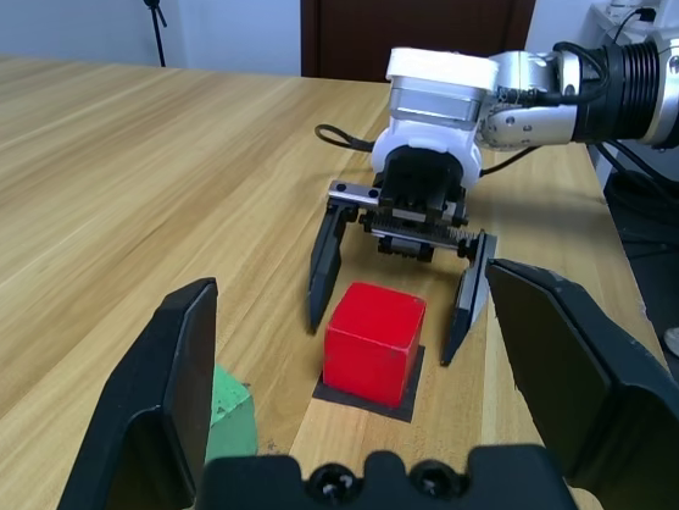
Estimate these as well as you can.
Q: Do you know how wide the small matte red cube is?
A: 4.1 centimeters
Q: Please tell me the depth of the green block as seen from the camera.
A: 19.2 centimeters
